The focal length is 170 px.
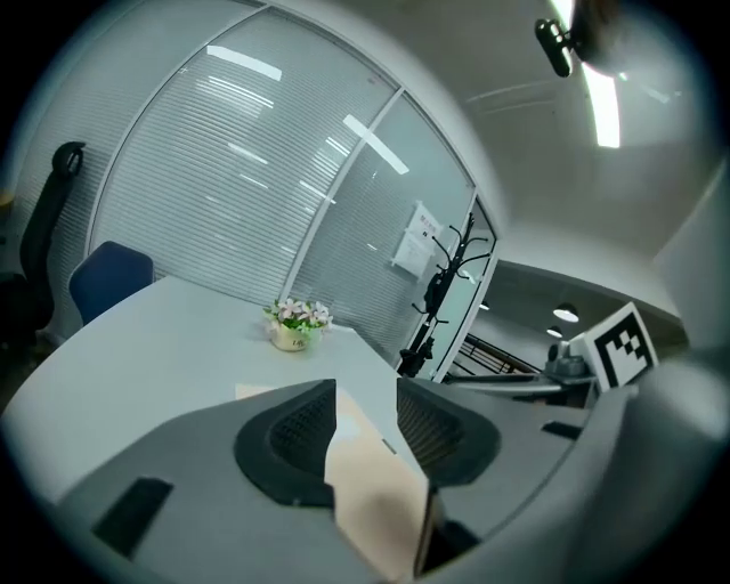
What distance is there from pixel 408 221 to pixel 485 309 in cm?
590.1

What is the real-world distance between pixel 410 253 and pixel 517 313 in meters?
5.731

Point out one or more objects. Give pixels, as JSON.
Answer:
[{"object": "folder", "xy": [372, 479]}]

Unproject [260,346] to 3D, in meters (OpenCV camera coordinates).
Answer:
(-0.316, 0.163, 0.454)

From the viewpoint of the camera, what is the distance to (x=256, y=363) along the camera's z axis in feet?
1.240

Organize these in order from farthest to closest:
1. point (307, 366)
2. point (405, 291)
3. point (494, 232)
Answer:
point (494, 232), point (405, 291), point (307, 366)

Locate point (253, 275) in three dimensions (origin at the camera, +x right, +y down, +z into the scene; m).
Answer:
(-0.508, -0.075, 0.692)

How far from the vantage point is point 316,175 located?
27.56 inches

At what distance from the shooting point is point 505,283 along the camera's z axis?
485.2cm

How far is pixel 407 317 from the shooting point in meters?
1.291

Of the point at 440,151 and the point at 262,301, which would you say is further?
the point at 440,151

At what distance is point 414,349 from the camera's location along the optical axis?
0.998m

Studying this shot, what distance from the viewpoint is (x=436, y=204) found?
3.679 ft

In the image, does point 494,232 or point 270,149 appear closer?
point 270,149

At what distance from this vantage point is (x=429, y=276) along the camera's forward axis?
50.37 inches

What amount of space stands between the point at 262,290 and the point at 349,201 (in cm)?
61.6

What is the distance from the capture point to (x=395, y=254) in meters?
1.057

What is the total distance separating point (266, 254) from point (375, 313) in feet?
2.400
